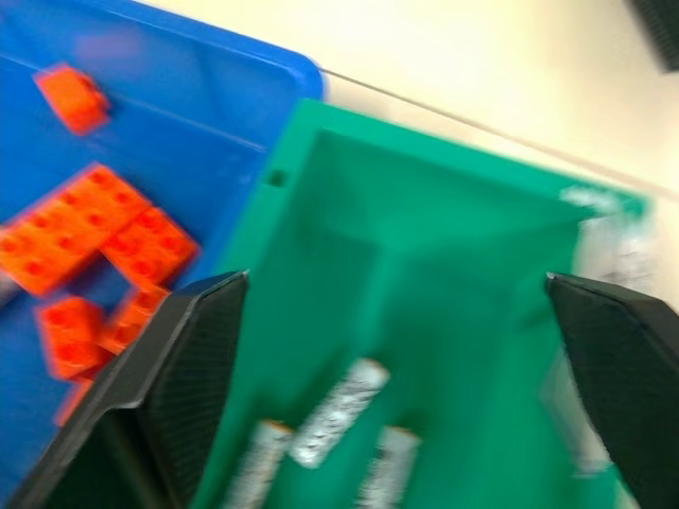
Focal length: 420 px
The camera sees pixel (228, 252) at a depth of 13.1 centimeters.
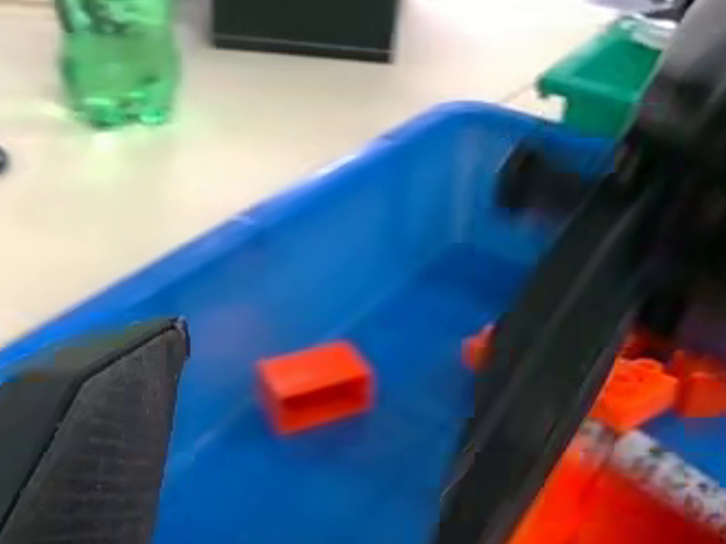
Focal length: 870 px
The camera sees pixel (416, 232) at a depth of 33.1 centimeters.
